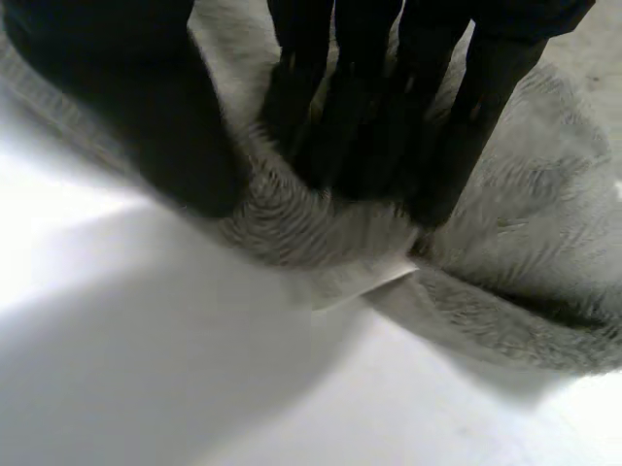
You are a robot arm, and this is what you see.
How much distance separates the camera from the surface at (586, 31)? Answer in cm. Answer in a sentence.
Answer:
The surface at (586, 31) appears at a camera distance of 53.0 cm.
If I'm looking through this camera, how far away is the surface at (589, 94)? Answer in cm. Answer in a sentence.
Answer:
The estimated depth of the surface at (589, 94) from the camera is 54.6 cm.
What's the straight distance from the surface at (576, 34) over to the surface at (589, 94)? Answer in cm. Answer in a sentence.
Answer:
The actual distance between the surface at (576, 34) and the surface at (589, 94) is close to 8.6 cm.
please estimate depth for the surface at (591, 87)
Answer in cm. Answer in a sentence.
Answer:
The camera sees the surface at (591, 87) at a depth of 54.3 cm.
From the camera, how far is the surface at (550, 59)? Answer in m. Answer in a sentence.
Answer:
The surface at (550, 59) sits 0.564 m from the camera.
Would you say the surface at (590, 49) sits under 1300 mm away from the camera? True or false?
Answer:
True
